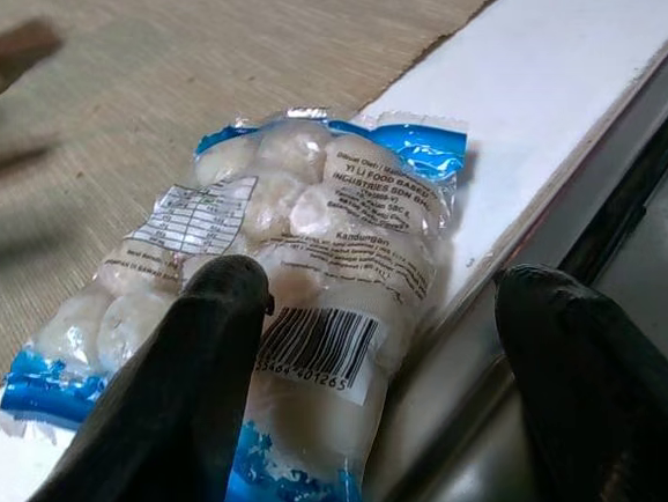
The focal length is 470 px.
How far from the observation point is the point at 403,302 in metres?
0.11

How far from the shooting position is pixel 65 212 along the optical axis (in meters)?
0.18

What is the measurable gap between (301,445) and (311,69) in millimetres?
165

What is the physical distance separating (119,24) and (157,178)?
5.86 inches

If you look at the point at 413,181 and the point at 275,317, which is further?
the point at 413,181

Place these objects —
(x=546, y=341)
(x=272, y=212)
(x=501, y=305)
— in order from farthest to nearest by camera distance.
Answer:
(x=272, y=212)
(x=501, y=305)
(x=546, y=341)

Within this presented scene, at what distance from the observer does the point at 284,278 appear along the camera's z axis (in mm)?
116

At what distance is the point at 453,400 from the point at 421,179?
67 mm

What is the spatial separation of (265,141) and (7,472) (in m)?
0.11

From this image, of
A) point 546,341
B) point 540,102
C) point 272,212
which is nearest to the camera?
point 546,341

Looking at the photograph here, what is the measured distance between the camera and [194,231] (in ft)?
0.44

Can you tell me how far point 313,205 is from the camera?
0.425ft

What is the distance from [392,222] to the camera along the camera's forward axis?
12.9 cm

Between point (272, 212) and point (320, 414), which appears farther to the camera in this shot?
point (272, 212)

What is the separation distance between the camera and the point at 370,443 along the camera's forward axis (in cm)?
9.9

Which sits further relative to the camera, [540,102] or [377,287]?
[540,102]

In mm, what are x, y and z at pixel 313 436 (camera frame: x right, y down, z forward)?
(-4, 37, 94)

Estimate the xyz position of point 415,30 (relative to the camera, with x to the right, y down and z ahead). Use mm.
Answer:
(38, -102, 213)

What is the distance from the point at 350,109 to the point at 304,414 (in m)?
0.13

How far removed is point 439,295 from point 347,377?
0.04m

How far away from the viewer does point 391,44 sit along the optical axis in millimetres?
208

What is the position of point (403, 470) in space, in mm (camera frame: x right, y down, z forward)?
(15, 46, 99)

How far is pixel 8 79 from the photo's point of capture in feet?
0.83
